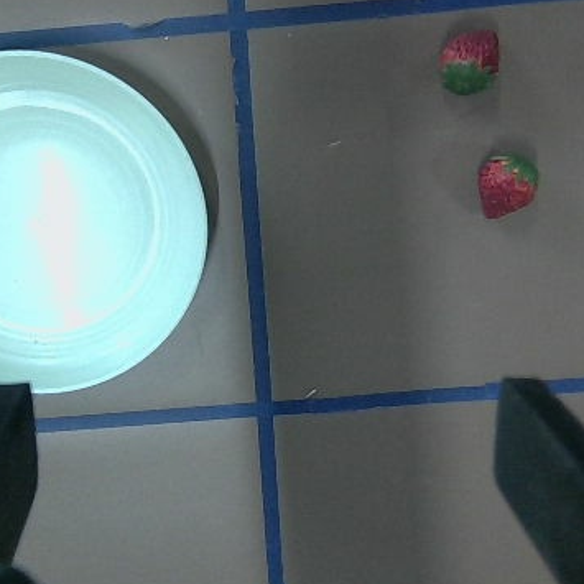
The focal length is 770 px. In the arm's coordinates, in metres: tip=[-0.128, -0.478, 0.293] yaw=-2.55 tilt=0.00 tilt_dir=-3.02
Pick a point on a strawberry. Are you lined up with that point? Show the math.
Strawberry: at (471, 53)
Going straight down, the gripper lands at: (238, 173)
Gap right in the picture ≈ 0.122 m
Gap up in the picture ≈ 0.066 m
Picture right, in the arm's axes = (cos(yaw), sin(yaw)) = (cos(-2.55), sin(-2.55)) = (-0.830, -0.558)
Picture up, in the arm's axes = (-sin(yaw), cos(yaw)) = (0.558, -0.830)
Move = gap right · picture right + gap up · picture up = 0.122 · (-0.830, -0.558) + 0.066 · (0.558, -0.830) = (-0.064, -0.123) m
Target = tip + move = (-0.128, -0.478) + (-0.064, -0.123) = (-0.192, -0.601) m
Length of the move = √((-0.064)² + (-0.123)²) = 0.139 m
Lined up (within 0.02 m)? 0.139 ≥ 0.02, so no
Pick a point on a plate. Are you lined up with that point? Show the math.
Plate: at (33, 206)
Going straight down, the gripper lands at: (238, 173)
Gap right in the picture ≈ -0.119 m
Gap up in the picture ≈ -0.015 m
Picture right, in the arm's axes = (cos(yaw), sin(yaw)) = (cos(-2.55), sin(-2.55)) = (-0.830, -0.558)
Picture up, in the arm's axes = (-sin(yaw), cos(yaw)) = (0.558, -0.830)
Move = gap right · picture right + gap up · picture up = -0.119 · (-0.830, -0.558) + (-0.015) · (0.558, -0.830) = (0.090, 0.079) m
Target = tip + move = (-0.128, -0.478) + (0.090, 0.079) = (-0.038, -0.399) m
Length of the move = √(0.090² + 0.079²) = 0.120 m
Lined up (within 0.02 m)? 0.120 ≥ 0.02, so no
